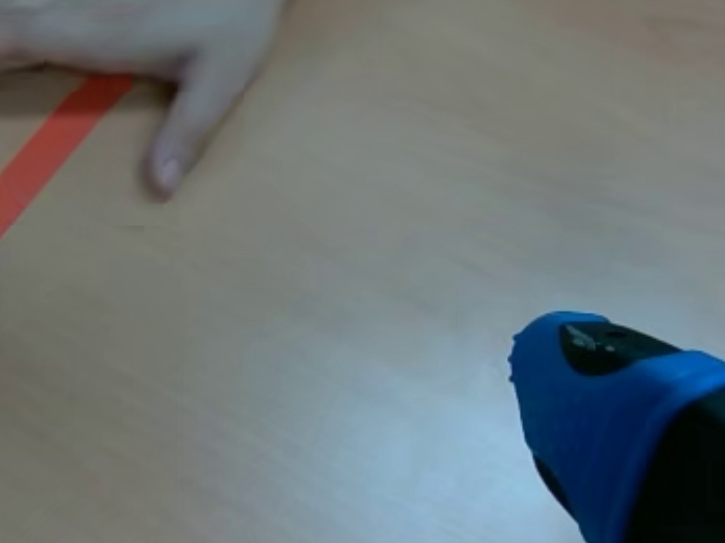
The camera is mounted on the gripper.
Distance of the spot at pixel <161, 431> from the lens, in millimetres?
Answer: approx. 296mm
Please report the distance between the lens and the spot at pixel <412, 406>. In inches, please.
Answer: approx. 12.6in
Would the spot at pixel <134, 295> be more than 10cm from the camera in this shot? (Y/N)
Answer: Y
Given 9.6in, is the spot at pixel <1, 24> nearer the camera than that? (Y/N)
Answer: N
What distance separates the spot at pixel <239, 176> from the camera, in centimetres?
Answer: approx. 36.0cm
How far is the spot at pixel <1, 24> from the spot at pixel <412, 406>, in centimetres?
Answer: approx. 23.3cm
